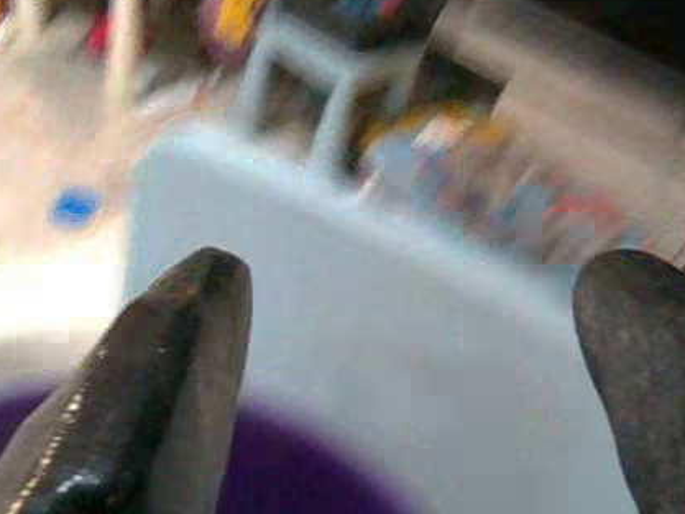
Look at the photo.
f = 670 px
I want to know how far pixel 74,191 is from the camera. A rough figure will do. 119 cm.
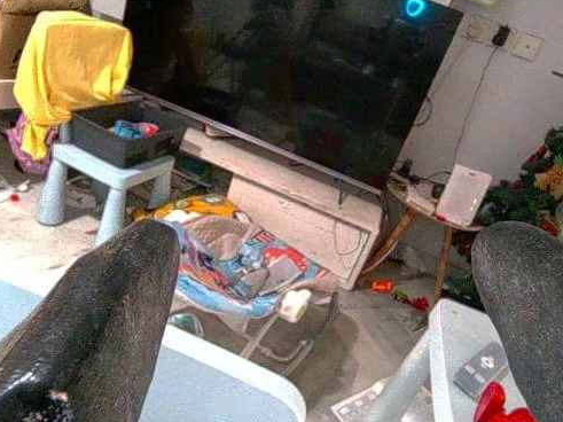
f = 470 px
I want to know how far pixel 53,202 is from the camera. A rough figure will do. 140 cm.
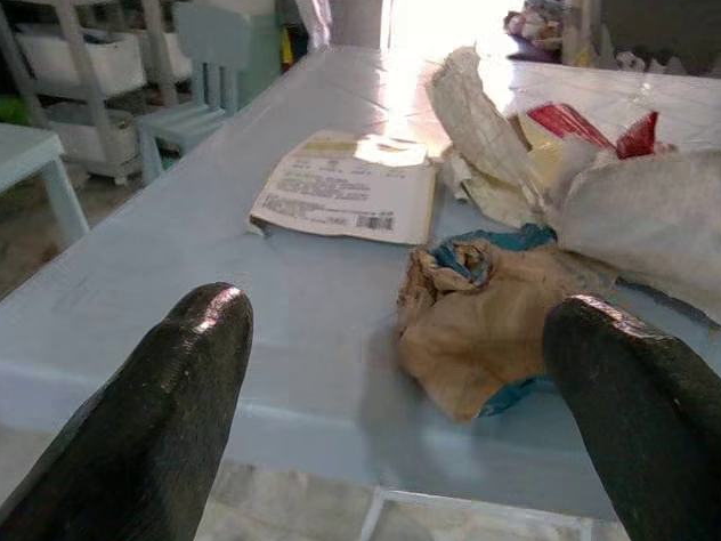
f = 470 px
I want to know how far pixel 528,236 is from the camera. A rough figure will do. 24 cm.
